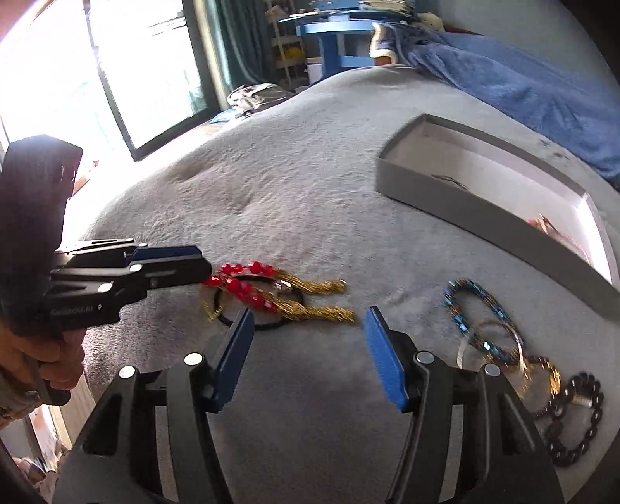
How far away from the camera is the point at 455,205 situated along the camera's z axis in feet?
0.519

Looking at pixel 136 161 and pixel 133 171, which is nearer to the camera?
pixel 133 171

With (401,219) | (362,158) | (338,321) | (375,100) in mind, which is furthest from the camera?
(375,100)

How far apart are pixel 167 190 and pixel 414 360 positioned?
0.284m

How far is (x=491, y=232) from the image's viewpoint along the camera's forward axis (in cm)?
14.8

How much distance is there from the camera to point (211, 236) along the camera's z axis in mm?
192

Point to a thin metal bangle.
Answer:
[500,341]

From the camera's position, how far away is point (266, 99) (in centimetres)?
123.2

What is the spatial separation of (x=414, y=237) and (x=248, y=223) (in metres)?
0.136

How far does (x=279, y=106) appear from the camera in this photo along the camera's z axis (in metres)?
0.400

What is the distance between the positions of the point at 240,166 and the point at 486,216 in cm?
25.7

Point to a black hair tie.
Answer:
(267, 326)

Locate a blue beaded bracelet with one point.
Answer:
(480,314)

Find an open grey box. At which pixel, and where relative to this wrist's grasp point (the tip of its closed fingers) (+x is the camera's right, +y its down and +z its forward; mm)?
(464, 205), offset (120, -74, 23)

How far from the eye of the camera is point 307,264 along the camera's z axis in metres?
0.165

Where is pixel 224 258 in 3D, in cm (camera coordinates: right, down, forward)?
(-6.3, 0.4, 17.5)

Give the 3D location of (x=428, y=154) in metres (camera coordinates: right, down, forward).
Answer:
(0.150, -0.122, 0.248)

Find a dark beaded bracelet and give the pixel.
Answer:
(573, 419)

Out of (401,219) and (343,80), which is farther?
(343,80)

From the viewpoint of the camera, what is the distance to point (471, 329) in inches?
4.57

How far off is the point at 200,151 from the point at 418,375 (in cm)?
34.1

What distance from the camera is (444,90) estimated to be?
1.756ft
